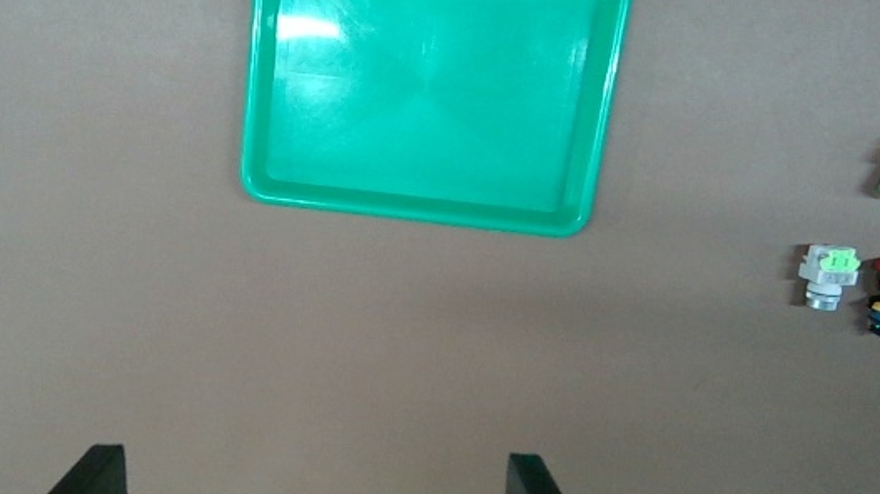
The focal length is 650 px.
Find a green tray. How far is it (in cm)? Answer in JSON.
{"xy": [434, 74], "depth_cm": 61.7}
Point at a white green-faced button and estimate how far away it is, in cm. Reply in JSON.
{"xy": [830, 276], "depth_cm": 62.0}
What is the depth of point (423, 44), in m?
0.611
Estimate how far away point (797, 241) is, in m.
0.641
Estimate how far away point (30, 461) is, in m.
0.729
